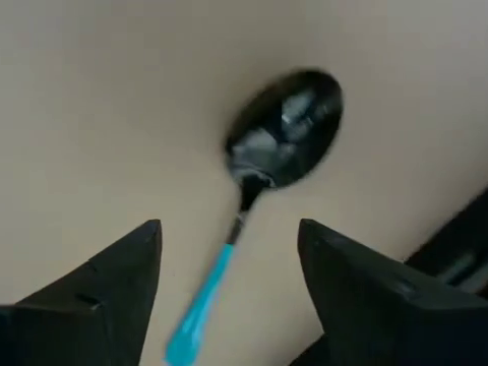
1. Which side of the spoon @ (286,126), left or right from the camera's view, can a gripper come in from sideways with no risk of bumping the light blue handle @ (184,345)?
Right
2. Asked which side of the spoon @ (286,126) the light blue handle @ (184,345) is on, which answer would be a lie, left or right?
Right
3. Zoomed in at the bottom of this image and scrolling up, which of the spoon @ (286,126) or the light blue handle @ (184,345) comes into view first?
The light blue handle
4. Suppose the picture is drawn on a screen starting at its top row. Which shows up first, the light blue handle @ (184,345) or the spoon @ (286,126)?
The spoon
